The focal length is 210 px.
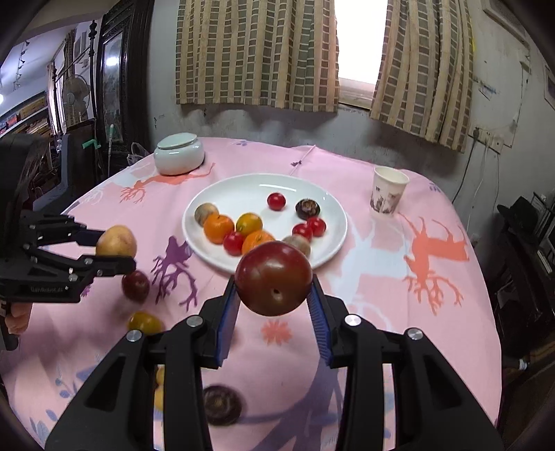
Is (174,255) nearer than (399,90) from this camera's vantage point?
Yes

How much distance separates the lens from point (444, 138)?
1.996ft

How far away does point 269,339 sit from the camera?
201 mm

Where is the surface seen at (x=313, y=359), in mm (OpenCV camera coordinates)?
(39, 134, 184)

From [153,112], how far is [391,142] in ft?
5.044

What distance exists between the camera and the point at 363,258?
0.291 meters

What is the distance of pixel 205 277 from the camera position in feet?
0.853

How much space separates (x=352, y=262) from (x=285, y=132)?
2.994 feet

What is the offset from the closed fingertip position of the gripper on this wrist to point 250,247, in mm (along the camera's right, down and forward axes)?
(-30, -11, 128)

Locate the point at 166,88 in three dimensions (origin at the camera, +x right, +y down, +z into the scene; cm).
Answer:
(-71.7, -91.8, 106.6)

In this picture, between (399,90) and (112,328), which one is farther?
(399,90)

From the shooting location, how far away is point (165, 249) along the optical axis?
11.01 inches

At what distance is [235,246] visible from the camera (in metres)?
0.275

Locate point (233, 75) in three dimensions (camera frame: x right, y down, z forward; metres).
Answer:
(-0.216, -0.789, 0.899)

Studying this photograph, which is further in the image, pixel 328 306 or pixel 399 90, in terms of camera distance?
pixel 399 90

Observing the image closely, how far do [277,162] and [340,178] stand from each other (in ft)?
0.544

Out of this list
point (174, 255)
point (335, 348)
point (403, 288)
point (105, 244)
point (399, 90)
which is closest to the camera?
point (335, 348)

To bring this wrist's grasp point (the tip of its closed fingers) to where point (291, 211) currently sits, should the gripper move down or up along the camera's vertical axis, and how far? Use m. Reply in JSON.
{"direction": "up", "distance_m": 0.063}

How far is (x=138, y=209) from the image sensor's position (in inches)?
14.45

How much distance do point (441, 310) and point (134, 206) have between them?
55.9cm

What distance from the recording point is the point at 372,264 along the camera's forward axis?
11.10 inches

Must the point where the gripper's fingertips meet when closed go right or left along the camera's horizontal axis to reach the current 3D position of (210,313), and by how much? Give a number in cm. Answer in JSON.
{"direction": "left", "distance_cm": 2.8}

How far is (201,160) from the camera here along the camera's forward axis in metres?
0.515

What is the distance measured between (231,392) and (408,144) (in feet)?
3.574

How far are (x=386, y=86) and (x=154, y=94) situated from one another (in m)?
1.423

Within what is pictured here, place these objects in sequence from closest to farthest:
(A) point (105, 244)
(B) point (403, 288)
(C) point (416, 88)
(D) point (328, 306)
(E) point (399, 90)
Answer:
1. (D) point (328, 306)
2. (A) point (105, 244)
3. (B) point (403, 288)
4. (C) point (416, 88)
5. (E) point (399, 90)

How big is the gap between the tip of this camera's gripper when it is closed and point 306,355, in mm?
115
